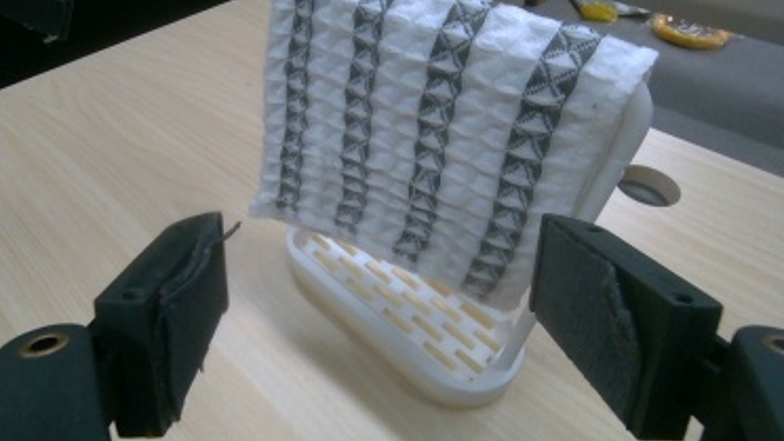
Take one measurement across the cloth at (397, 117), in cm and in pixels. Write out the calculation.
Real span ≈ 13.7 cm
Opposite edges: (265, 72), (586, 182)
Span in pixels = √((586 - 265)² + (182 - 72)²) = 339 px
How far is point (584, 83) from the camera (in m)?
0.127
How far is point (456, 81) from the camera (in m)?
0.152
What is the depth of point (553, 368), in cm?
26.5
